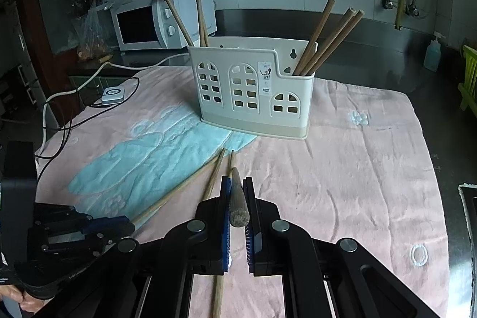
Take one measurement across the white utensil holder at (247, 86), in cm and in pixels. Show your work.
Real span ≈ 15.8 cm
Opposite edges: (246, 132), (253, 37)
Span in the image = √((253 - 246)² + (132 - 37)²) = 95 px
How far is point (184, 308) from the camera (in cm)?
4.3
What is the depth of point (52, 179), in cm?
30.7
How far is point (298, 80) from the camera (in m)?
0.287
